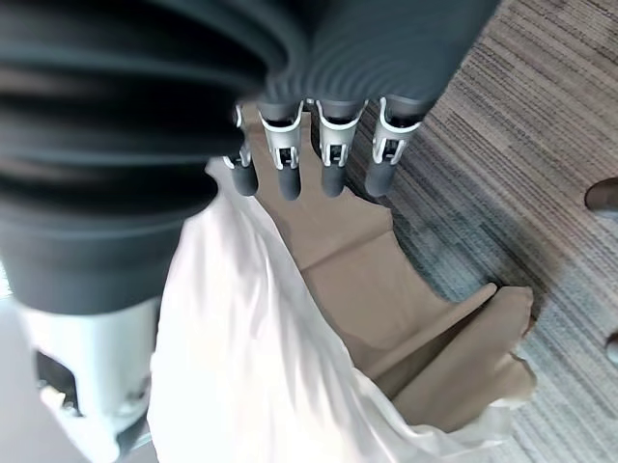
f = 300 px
<question>Depth reading at pixel (297, 107)?</question>
<answer>4.6 in</answer>
<question>Depth reading at pixel (464, 105)?</question>
<answer>23.1 in</answer>
<question>Depth reading at pixel (544, 40)?</question>
<answer>19.3 in</answer>
<question>Depth reading at pixel (292, 263)?</question>
<answer>16.3 in</answer>
